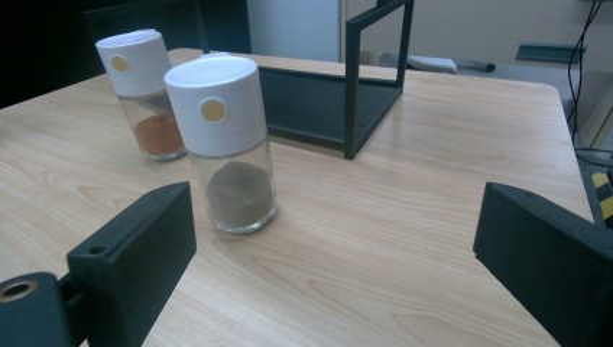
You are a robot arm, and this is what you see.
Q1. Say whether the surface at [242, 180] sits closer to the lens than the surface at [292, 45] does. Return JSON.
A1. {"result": true}

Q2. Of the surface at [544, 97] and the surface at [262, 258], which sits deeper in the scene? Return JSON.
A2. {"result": "surface at [544, 97]"}

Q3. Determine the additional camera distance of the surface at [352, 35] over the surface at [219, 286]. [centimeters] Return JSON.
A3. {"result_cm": 4.1}

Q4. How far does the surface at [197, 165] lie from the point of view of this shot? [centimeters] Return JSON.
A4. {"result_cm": 25.3}

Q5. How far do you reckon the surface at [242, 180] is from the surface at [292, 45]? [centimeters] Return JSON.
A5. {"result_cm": 195.4}

